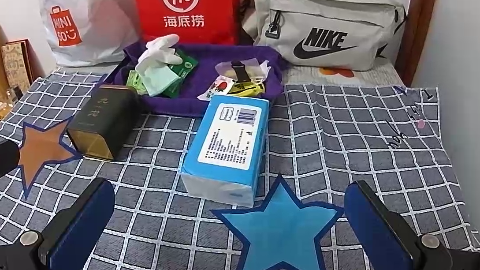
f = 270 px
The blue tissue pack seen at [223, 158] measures 9.1 cm across.
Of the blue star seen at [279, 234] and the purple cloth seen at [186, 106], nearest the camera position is the blue star.
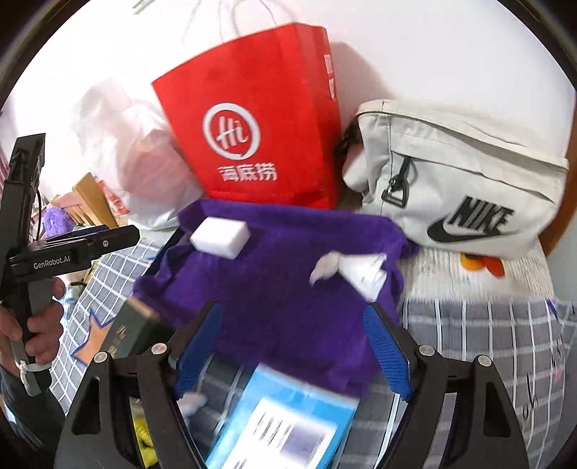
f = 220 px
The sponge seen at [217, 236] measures 5.6 cm across.
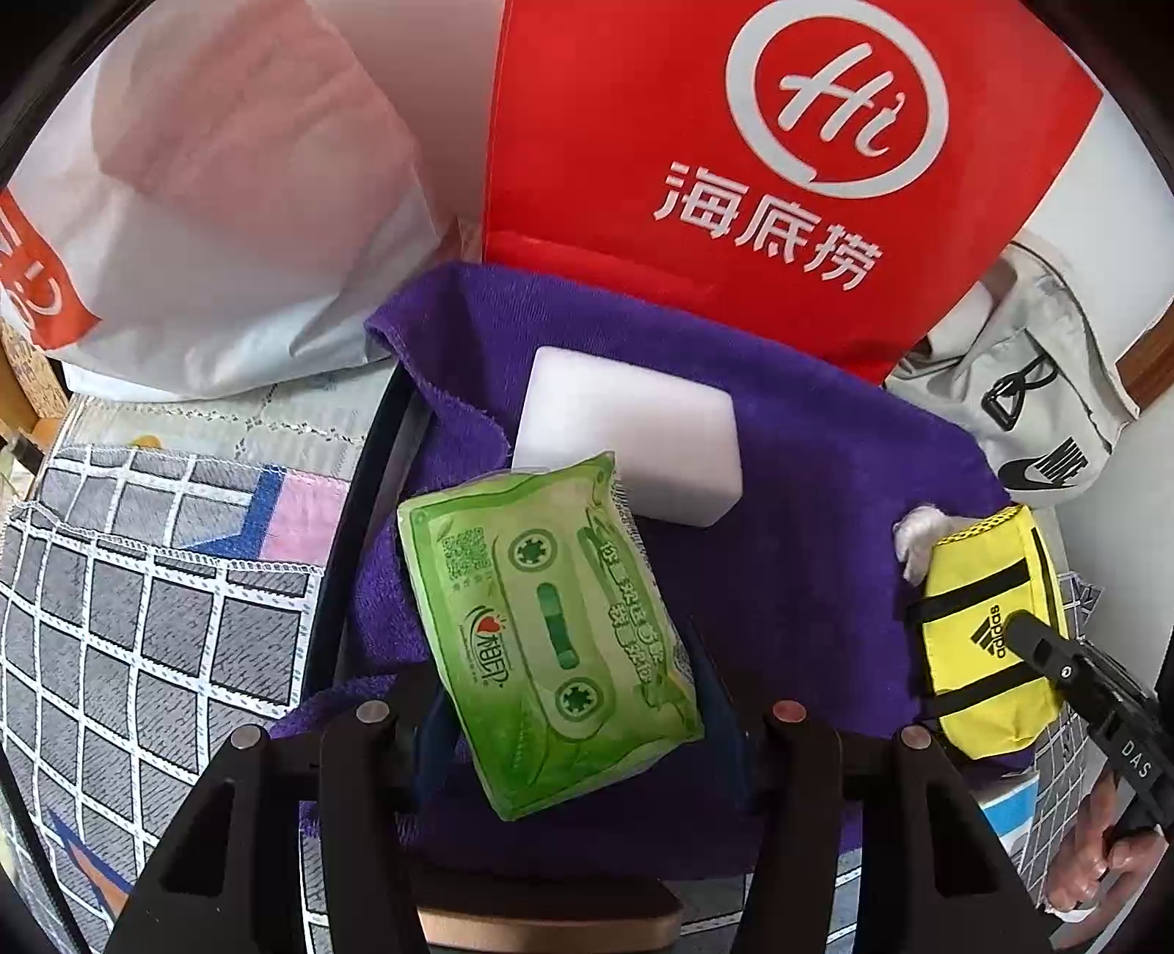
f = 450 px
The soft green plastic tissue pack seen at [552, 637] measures 4.9 cm across.
